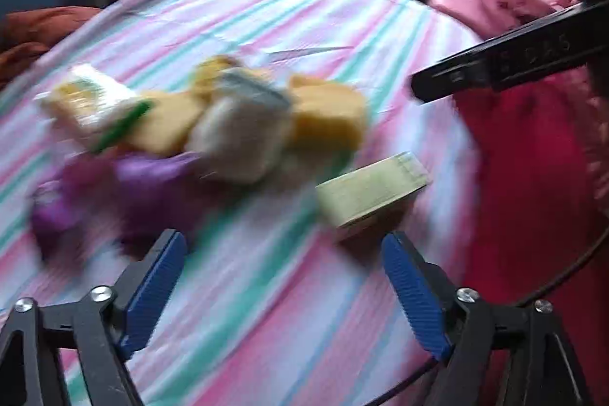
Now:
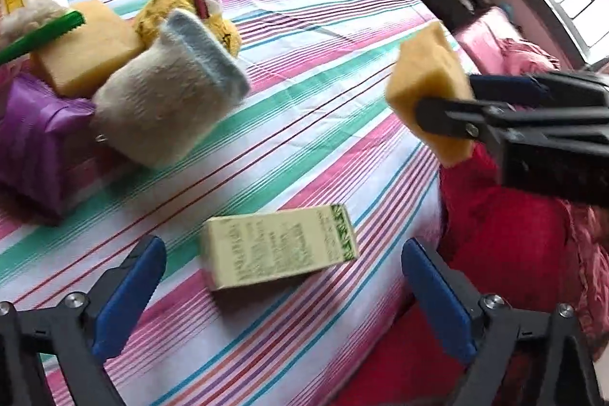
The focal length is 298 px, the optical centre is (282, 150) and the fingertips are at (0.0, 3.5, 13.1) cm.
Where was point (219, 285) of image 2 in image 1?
[344, 221]
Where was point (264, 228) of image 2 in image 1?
[355, 178]
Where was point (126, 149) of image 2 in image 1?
[231, 174]
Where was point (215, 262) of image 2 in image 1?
[334, 209]
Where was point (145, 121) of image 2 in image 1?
[239, 146]
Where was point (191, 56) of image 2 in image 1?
[249, 95]
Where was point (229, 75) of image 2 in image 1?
[279, 98]
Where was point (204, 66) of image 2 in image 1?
[264, 97]
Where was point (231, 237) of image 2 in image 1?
[336, 191]
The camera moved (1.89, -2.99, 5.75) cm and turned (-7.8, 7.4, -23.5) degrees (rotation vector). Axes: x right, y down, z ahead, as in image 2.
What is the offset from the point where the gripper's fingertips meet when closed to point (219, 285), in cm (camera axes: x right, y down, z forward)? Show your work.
Match in image 1: (344, 221)
Lens distortion: too large to triangulate
Depth by eye ≈ 11.7 cm
Right of the camera ≈ -2.7 cm
Down from the camera ≈ 5.8 cm
From the fingertips = (right, down, depth) - fingertips = (-2.7, 5.8, 11.7) - (0.0, 3.5, 13.1) = (-2.7, 2.3, -1.4) cm
Is that point where the fingertips would close? no
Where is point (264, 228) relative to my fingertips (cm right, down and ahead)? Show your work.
Match in image 1: (355, 178)
Lens distortion: small
With the camera's turn undone = (355, 178) rotated by (7.8, -7.4, 23.5) degrees = (307, 157)
Disparity in y = 157 - 228 = -71 px
Pixels from centre = 157 - 150 = 7 px
Depth = (focal length × move down - pixels from centre × move ahead) / disparity = (298 × (-2.99) - 7 × 5.75) / (-71) = (-891.02 - 40.25) / (-71) = -931.27 / (-71) = 13.1 cm
Right of the camera = (x - centre x) × depth / focal length = (264 - 282) × 13.1 / 298 = -0.8 cm
Down from the camera = (y - centre y) × depth / focal length = (228 - 150) × 13.1 / 298 = 3.4 cm
From the fingertips = (right, down, depth) - fingertips = (-0.8, 3.4, 13.1) - (0.0, 3.5, 13.1) = (-0.8, -0.1, 0.0) cm
Is that point where the fingertips would close? yes
